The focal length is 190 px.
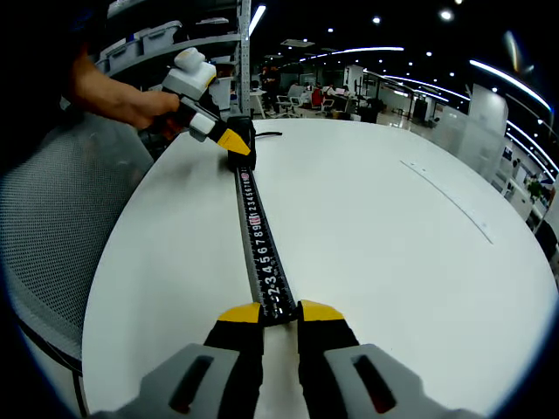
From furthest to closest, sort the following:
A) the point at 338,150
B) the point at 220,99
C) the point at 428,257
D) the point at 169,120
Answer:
the point at 220,99 → the point at 338,150 → the point at 169,120 → the point at 428,257

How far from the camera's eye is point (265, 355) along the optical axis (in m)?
0.101

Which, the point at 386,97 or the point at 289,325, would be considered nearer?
the point at 289,325

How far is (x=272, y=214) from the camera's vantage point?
0.215 metres

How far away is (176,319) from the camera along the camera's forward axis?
0.115 meters

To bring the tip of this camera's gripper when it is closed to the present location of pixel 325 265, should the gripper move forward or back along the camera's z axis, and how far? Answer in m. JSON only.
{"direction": "forward", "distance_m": 0.037}

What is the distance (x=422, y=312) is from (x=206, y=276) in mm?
202

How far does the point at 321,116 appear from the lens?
13.860 feet

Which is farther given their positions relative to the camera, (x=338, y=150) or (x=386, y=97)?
(x=386, y=97)

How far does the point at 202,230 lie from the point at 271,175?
14.3cm

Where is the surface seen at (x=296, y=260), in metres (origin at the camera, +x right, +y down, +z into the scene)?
(0.013, 0.041, 0.167)

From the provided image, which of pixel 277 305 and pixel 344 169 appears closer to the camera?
pixel 277 305

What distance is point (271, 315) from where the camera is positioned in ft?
0.353

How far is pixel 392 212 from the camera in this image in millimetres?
225

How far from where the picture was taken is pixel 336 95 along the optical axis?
13.570 feet

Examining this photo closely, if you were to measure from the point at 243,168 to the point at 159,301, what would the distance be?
21.7cm

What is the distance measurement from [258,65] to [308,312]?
614.2cm

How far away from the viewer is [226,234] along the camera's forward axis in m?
0.189

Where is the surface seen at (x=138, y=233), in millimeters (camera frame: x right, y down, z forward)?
(-183, 23, 181)

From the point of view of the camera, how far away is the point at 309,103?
14.747 ft

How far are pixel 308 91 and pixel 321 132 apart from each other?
504.1cm

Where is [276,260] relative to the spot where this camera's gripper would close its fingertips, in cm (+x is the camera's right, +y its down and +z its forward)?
(-0.9, -2.6, 2.0)

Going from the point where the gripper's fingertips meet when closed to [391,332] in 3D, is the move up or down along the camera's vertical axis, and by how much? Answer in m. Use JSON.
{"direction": "down", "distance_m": 0.033}

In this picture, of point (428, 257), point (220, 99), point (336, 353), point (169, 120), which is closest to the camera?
point (336, 353)

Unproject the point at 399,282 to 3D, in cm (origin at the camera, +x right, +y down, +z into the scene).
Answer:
(11.3, 6.4, 14.4)

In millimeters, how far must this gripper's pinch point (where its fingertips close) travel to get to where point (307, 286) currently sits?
27

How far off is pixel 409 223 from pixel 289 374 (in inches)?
8.86
